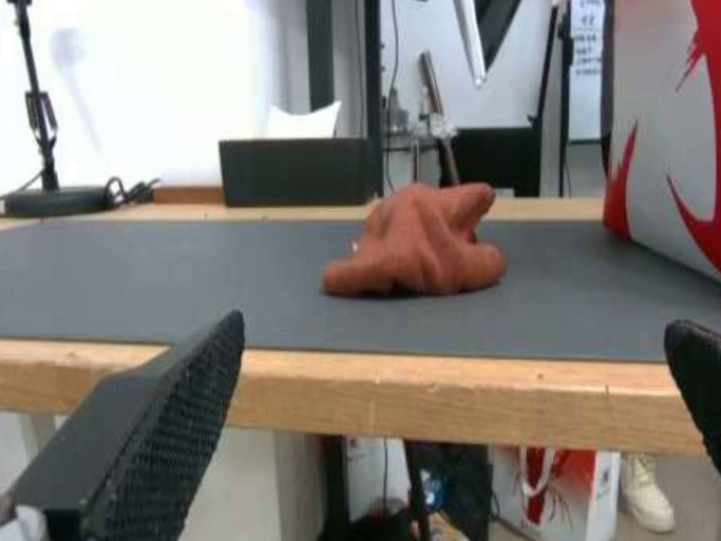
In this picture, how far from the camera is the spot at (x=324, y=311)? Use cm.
roughly 30.8 centimetres
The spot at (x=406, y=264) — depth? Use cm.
roughly 31.8 centimetres
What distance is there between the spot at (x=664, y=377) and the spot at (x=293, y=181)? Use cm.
roughly 66.8 centimetres
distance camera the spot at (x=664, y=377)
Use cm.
roughly 20.8 centimetres
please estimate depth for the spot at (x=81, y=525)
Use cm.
roughly 7.1 centimetres
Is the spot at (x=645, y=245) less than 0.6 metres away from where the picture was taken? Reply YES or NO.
YES
